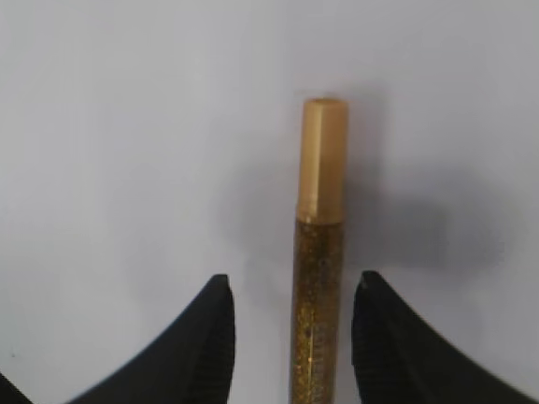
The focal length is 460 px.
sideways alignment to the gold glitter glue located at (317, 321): Right 0.8 centimeters
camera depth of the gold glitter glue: 13.2 centimeters
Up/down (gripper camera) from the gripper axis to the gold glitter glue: Down
